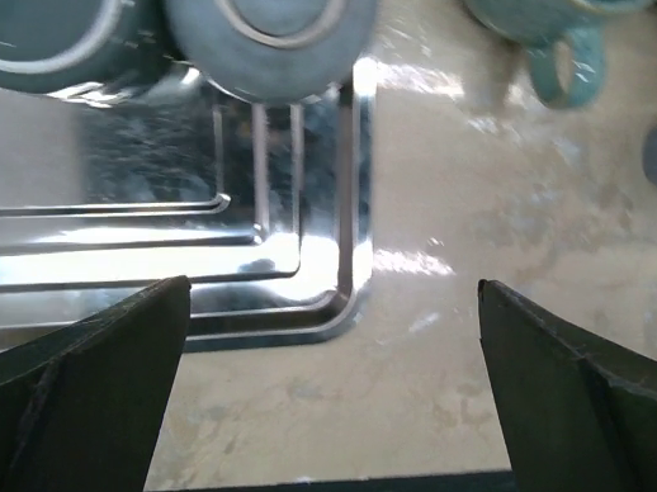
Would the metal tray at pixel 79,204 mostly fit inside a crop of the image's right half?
No
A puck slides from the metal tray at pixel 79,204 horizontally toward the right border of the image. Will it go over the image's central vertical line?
Yes
